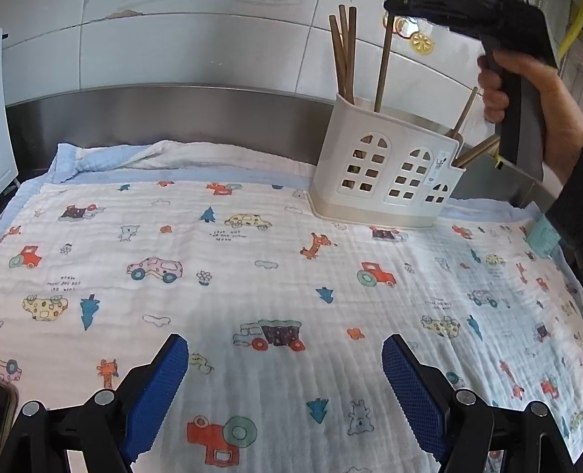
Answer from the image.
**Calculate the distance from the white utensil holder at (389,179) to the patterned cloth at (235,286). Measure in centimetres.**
Roughly 21.2 cm.

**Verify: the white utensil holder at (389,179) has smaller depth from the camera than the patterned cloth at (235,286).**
No.

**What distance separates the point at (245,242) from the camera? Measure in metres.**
Roughly 0.285 m.

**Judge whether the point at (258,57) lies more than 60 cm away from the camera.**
No.

